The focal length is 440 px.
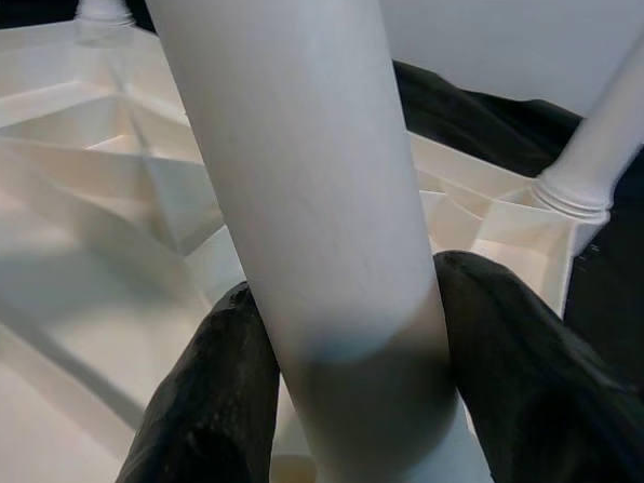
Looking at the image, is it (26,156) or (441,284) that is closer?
(441,284)

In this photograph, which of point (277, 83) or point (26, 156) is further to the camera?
point (26, 156)

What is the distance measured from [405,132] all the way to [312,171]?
1.9 cm

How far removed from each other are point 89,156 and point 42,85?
0.353 ft

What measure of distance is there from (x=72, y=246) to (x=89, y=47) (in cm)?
24.7

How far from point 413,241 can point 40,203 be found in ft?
0.756

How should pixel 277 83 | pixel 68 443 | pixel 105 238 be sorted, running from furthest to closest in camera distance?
1. pixel 105 238
2. pixel 68 443
3. pixel 277 83

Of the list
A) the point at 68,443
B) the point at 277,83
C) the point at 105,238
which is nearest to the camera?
the point at 277,83

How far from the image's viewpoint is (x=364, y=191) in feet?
0.227

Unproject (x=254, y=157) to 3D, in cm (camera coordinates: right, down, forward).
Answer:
(-1.0, -1.3, 6.7)

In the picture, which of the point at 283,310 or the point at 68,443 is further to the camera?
the point at 68,443

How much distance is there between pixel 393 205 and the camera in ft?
0.236

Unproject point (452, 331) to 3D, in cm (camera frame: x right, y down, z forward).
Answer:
(2.4, 1.6, 8.0)

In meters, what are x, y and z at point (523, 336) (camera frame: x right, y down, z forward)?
(0.029, 0.014, 0.063)

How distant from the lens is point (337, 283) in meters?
0.071

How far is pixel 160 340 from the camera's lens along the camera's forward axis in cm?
17.8

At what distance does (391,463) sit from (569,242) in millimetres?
251

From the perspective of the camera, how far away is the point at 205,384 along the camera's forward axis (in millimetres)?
62

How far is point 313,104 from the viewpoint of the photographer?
0.065m

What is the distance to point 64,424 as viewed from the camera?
0.139m

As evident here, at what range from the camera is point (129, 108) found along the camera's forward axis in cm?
32.6

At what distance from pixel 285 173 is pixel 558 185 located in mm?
302

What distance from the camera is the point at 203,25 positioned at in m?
0.062
